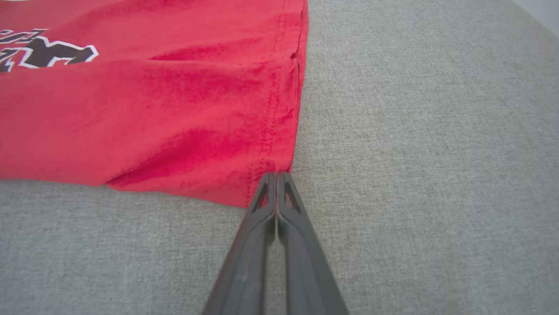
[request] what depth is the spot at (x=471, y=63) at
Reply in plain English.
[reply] The camera sees the spot at (x=471, y=63) at a depth of 6.4 in.
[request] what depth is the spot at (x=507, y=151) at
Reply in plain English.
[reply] The camera sees the spot at (x=507, y=151) at a depth of 5.0 in.
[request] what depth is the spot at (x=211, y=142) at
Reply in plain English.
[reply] The camera sees the spot at (x=211, y=142) at a depth of 4.7 in.
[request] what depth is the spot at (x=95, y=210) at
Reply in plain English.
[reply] The camera sees the spot at (x=95, y=210) at a depth of 4.4 in.
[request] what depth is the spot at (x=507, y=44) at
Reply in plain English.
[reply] The camera sees the spot at (x=507, y=44) at a depth of 7.1 in.
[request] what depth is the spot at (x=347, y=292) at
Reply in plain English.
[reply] The camera sees the spot at (x=347, y=292) at a depth of 3.8 in.
